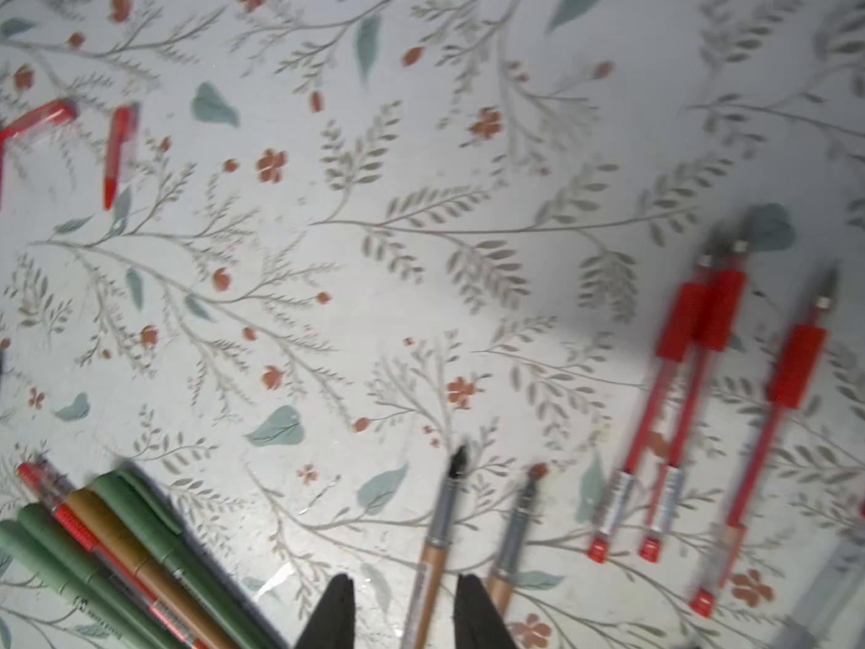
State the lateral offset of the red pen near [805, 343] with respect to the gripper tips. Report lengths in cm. About 14.7 centimeters to the right, I think.
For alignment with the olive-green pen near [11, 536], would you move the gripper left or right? Left, I think.
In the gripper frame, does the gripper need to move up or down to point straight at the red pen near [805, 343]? In gripper coordinates, pointing straight at the red pen near [805, 343] requires the gripper to move up.
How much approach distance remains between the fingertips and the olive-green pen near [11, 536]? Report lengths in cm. That'd be 10.9 centimeters.
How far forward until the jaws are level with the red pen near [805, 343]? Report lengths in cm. Roughly 8.0 centimeters ahead of the tips.
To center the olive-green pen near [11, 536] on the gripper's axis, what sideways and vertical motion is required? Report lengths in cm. Move the gripper 23.3 centimeters to the left and 10.3 centimeters down.
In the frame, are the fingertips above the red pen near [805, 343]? No.
